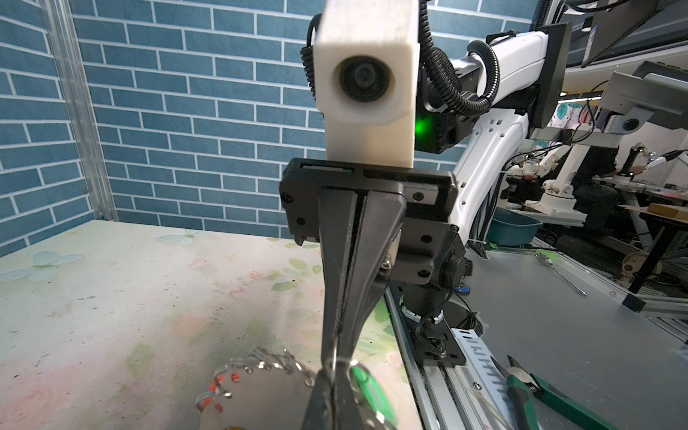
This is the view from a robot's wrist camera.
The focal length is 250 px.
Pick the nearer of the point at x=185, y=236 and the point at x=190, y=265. the point at x=190, y=265
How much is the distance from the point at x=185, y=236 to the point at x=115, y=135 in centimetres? approximately 30.2 cm
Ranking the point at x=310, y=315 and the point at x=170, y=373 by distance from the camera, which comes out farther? the point at x=310, y=315
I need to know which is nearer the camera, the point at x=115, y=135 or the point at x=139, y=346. the point at x=139, y=346
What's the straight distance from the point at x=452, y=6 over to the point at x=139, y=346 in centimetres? approximately 77.9 cm
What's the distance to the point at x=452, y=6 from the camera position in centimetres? approximately 56.2 cm
